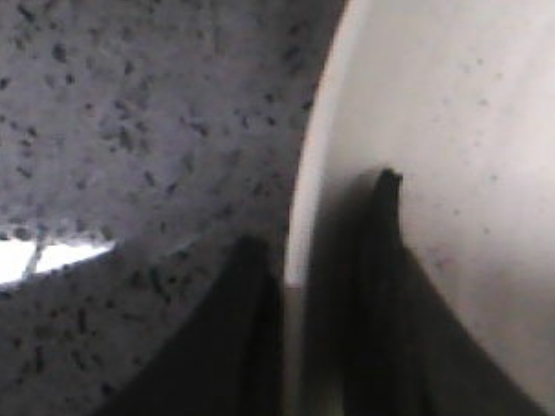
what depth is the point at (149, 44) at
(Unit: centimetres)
13.6 cm.
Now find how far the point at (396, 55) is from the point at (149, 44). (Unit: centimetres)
3.8 cm.
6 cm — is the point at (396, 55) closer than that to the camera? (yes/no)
No.
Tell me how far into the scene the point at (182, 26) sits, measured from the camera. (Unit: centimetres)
13.6 cm.
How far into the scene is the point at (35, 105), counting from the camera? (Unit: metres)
0.136 m.
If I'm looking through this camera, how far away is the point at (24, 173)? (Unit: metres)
0.137 m.
